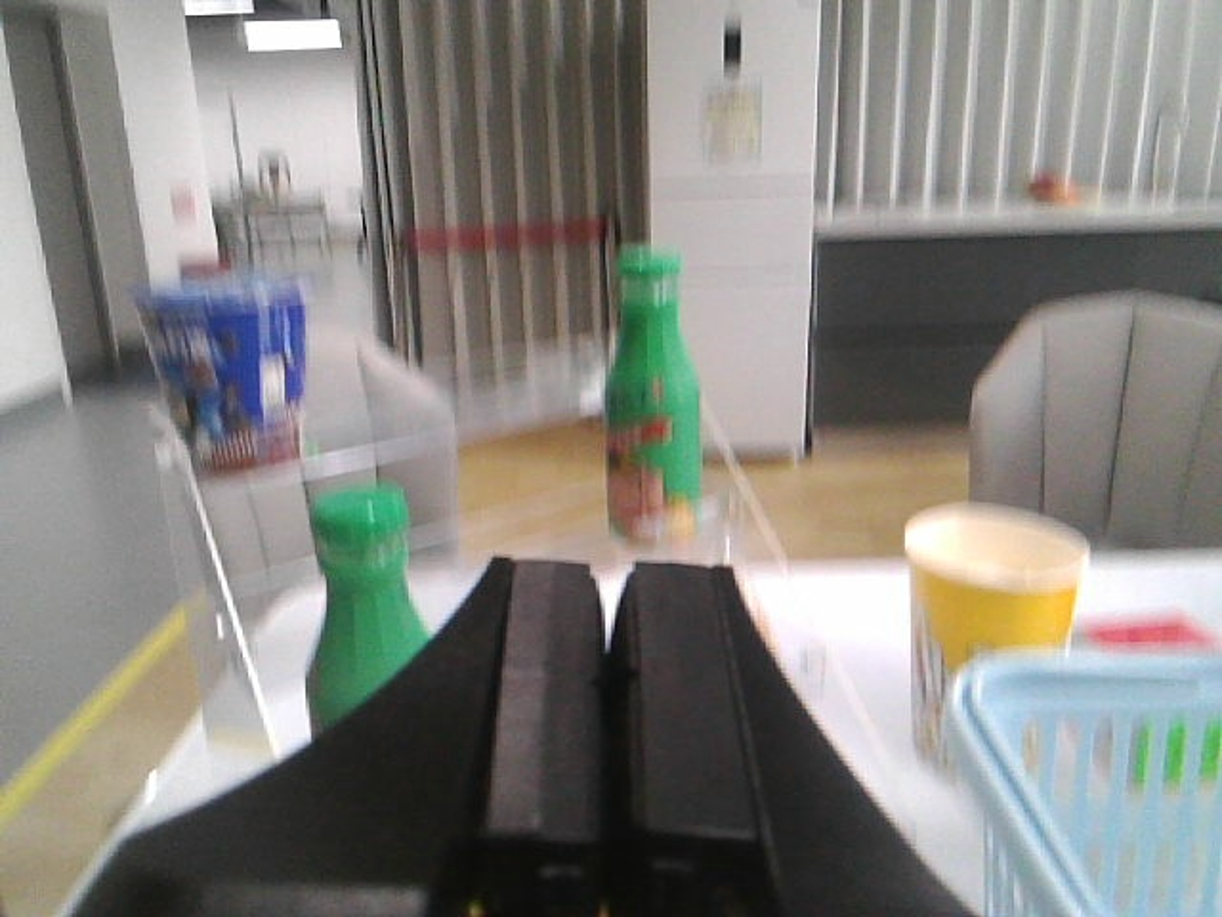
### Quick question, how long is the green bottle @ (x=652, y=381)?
Approximately 189 mm.

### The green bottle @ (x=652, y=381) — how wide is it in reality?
Approximately 60 mm.

